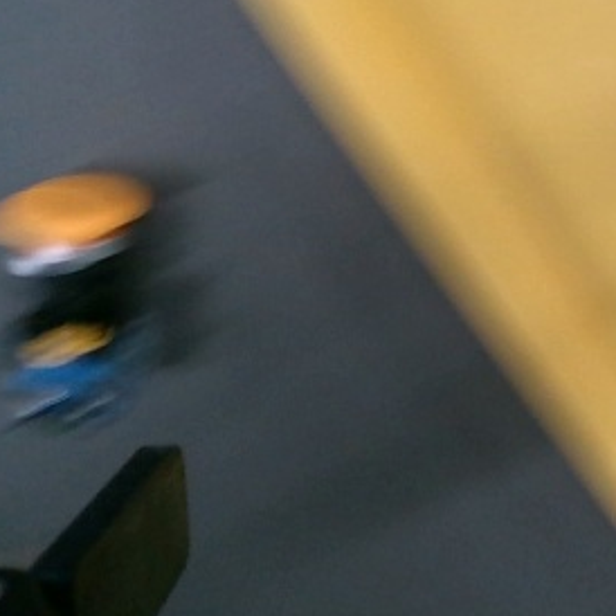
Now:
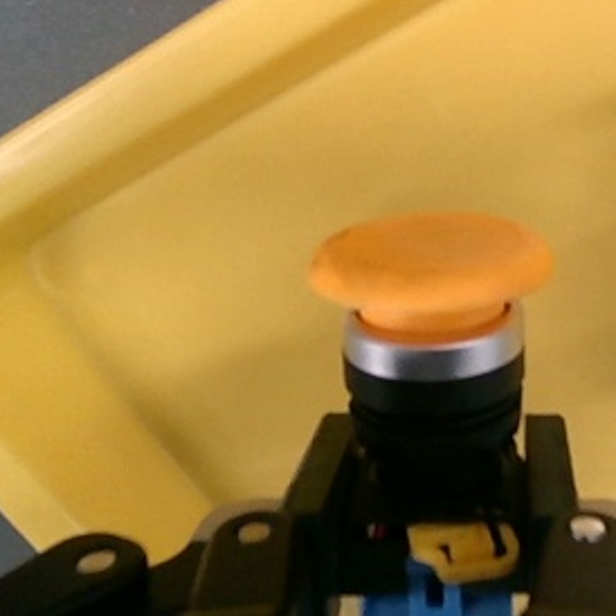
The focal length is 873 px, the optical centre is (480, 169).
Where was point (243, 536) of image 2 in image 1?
on the gripper
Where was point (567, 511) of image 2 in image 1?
on the gripper
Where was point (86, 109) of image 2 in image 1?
out of view
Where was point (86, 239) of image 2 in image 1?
out of view
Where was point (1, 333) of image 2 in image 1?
out of view
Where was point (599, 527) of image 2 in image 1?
on the gripper
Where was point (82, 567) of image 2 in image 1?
on the gripper
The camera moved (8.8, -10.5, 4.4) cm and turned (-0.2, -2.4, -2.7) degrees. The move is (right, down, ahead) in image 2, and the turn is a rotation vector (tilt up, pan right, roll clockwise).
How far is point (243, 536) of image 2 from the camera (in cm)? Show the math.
Same point in image 1: it moves with the camera, so can't triangulate
Depth: about 11.7 cm
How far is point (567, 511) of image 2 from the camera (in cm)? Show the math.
Same point in image 1: it moves with the camera, so can't triangulate
Depth: about 12.3 cm
